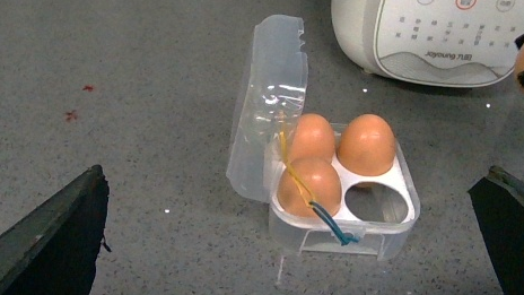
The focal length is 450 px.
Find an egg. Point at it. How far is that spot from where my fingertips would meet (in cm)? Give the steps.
Where the fingertips would meet: pixel (289, 183), depth ≈ 10.2 cm
Egg: pixel (367, 144), depth ≈ 31.7 cm
Ahead = object depth − fingertip depth = 31.7 − 10.2 = 21.5 cm
Right of the fingertips ≈ 7.3 cm
Down from the fingertips ≈ 1.8 cm
Straight-line distance = √(ahead² + right² + down²) = √(21.5² + 7.3² + 1.8²) = 22.8 cm
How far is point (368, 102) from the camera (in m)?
0.470
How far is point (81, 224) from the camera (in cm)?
8.6
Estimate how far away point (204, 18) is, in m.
0.643
